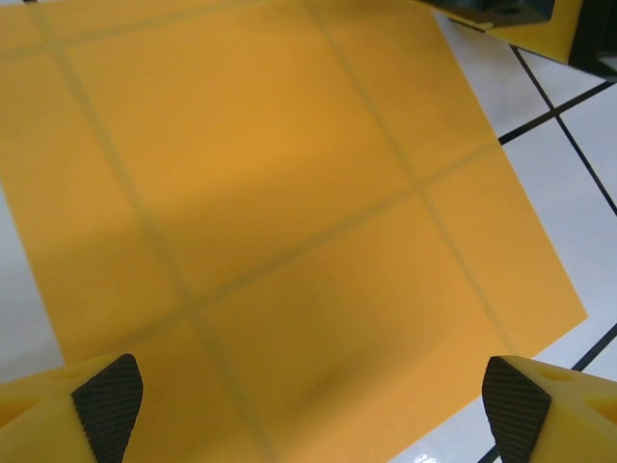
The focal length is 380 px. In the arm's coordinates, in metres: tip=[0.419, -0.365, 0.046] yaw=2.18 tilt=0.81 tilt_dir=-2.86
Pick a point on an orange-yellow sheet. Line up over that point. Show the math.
Orange-yellow sheet: at (266, 197)
Spot straight below the gripper: (279, 366)
Gap right in the picture ≈ -0.006 m
Gap up in the picture ≈ 0.058 m
Picture right, in the arm's axes = (cos(yaw), sin(yaw)) = (cos(2.18), sin(2.18)) = (-0.572, 0.820)
Picture up, in the arm's axes = (-sin(yaw), cos(yaw)) = (-0.820, -0.572)
Move = gap right × picture right + gap up × picture up = -0.006 × (-0.572, 0.820) + 0.058 × (-0.820, -0.572) = (-0.044, -0.038) m
Target = tip + move = (0.419, -0.365) + (-0.044, -0.038) = (0.375, -0.403) m
Length of the move = √((-0.044)² + (-0.038)²) = 0.058 m
Lined up before moving (within 0.02 m)? 0.058 ≥ 0.02, so no
